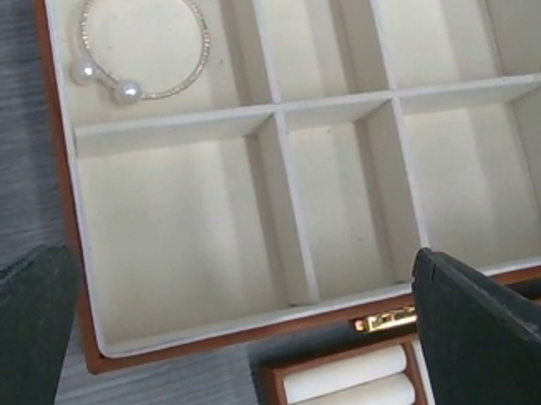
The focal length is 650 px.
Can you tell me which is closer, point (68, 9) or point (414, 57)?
point (68, 9)

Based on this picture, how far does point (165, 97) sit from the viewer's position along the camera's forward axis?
0.29 metres

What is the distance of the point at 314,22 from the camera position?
311 mm

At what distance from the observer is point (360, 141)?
306 millimetres

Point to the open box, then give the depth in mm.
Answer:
(173, 228), 280 mm

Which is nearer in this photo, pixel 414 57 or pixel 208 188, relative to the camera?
pixel 208 188

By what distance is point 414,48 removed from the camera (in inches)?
12.71

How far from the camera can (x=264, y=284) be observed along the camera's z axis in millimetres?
287

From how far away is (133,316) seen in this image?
27.1 cm

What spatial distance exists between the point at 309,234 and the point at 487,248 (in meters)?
0.09

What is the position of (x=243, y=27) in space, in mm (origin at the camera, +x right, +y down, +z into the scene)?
(-12, -78, 289)

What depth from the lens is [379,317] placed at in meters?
0.24

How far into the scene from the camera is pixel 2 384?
0.10 metres

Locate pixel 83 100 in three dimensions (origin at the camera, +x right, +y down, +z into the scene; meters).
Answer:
(-0.080, -0.044, 0.277)

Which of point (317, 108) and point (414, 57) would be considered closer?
point (317, 108)

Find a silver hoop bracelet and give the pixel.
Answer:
(125,87)

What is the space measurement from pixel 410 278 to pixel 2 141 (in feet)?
0.60

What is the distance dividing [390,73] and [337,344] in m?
0.12

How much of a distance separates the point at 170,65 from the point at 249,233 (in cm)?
8.3
